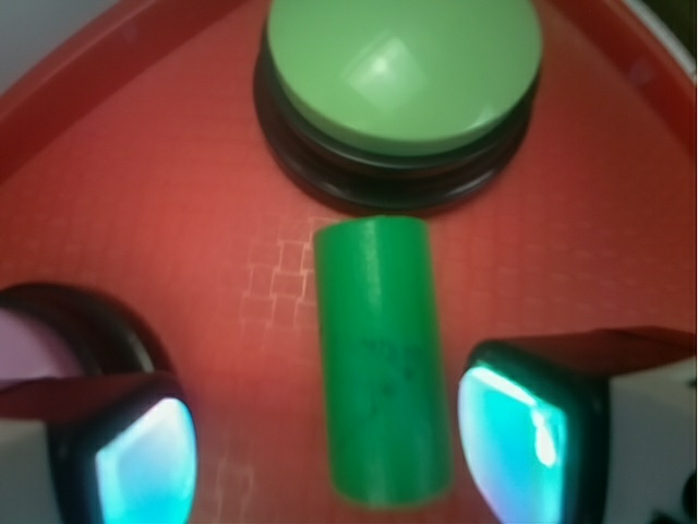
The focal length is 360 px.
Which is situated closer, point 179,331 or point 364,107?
point 364,107

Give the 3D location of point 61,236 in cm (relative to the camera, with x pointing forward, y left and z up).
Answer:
(11.6, 9.1, 1.0)

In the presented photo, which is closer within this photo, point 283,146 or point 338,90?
point 338,90

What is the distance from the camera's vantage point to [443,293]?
0.111 meters

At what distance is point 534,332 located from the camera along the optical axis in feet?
0.357

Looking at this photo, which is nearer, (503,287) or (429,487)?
(429,487)

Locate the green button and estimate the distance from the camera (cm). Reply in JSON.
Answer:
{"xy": [405, 67], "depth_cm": 8.5}

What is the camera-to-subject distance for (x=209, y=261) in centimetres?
11.4

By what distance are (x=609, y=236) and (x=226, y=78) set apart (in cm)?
14.2

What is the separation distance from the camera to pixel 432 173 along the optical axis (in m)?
0.095

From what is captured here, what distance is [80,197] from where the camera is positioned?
118 mm

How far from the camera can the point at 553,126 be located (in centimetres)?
12.1

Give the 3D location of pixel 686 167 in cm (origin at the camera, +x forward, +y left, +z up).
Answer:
(11.8, -13.1, 3.7)

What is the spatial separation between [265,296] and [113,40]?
10.2 centimetres

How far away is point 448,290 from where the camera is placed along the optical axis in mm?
111

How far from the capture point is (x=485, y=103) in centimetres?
8.5

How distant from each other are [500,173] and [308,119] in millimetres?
67

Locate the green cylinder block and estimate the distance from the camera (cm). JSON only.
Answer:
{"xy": [384, 359], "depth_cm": 7.8}

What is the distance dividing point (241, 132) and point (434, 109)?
0.067 m
